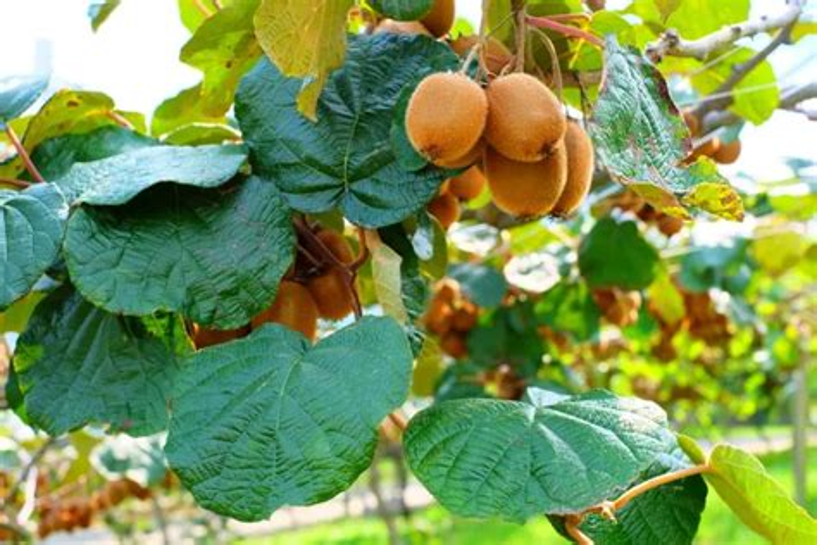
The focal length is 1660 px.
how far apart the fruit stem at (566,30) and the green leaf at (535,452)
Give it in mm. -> Close to 291 millimetres.
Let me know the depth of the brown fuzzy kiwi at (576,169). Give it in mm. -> That's 1087 millimetres.
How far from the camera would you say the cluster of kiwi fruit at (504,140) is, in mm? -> It's 1030 millimetres away.
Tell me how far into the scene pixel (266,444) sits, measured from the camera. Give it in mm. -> It's roughly 976 millimetres from the lens.
